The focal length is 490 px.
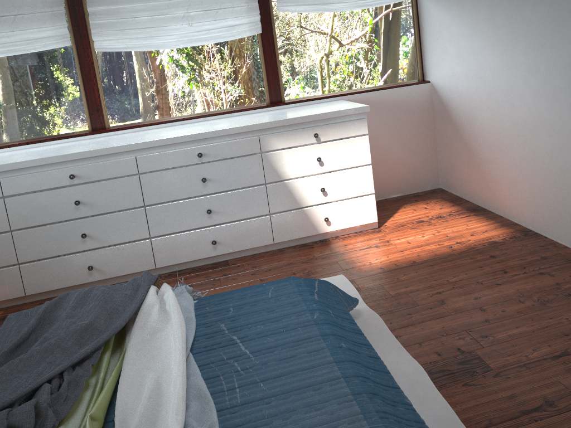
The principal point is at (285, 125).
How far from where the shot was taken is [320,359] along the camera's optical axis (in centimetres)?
161

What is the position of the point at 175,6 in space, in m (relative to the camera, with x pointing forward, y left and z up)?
(3.56, 0.81, 0.87)

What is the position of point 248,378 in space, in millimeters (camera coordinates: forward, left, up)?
(1556, 117, -809)

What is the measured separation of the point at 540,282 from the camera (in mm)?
2458

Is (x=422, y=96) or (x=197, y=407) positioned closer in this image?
(x=197, y=407)

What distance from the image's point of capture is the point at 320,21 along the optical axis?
389cm

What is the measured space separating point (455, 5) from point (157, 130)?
2.32m

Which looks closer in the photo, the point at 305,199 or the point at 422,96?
the point at 305,199

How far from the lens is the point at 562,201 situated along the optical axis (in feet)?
9.14

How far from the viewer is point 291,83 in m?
3.90

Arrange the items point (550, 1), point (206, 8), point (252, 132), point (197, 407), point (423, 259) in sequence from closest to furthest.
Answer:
point (197, 407) → point (550, 1) → point (423, 259) → point (252, 132) → point (206, 8)

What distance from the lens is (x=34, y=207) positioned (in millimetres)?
2913

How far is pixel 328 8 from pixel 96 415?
309 cm

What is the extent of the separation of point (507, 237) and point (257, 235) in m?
1.58

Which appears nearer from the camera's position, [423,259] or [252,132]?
[423,259]

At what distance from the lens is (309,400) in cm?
142

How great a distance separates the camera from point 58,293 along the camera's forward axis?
3.04 metres

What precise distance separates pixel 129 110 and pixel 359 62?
1865 mm

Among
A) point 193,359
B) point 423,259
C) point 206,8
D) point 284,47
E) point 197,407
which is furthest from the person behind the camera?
point 284,47

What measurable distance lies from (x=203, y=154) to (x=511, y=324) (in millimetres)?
1918

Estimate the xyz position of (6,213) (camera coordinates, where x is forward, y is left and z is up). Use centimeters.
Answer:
(288, 165, -52)

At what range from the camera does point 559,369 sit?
1838mm

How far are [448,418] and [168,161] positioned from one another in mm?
2051
